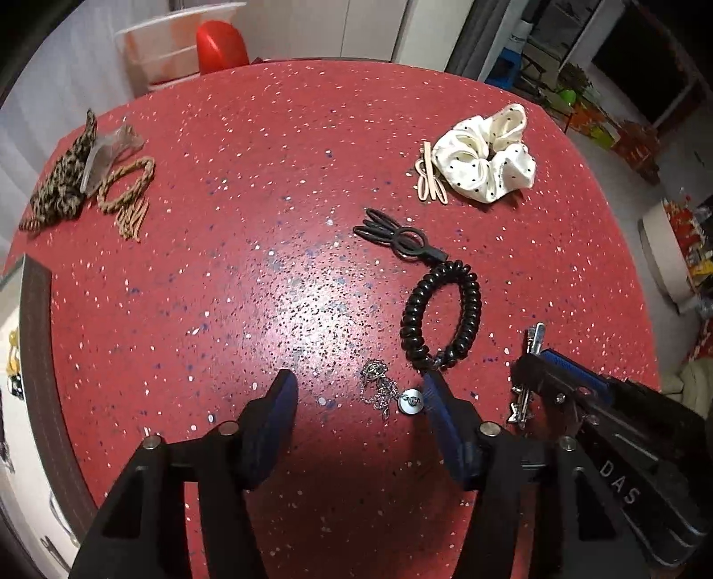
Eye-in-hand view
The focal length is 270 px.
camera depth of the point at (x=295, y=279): 14.1 centimeters
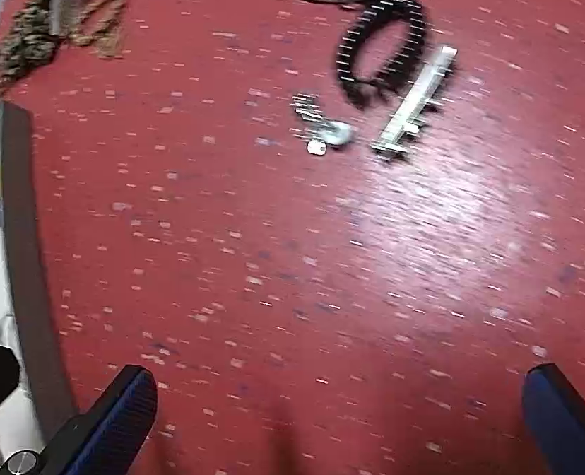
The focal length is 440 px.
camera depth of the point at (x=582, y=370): 14.0 centimeters
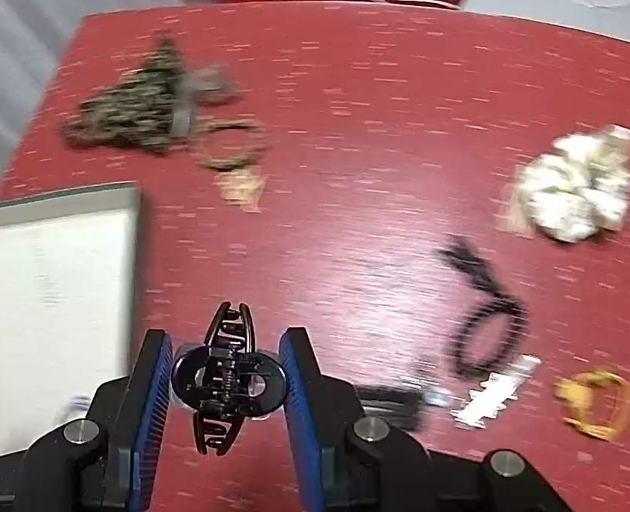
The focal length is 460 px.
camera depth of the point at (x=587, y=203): 29.0 centimeters
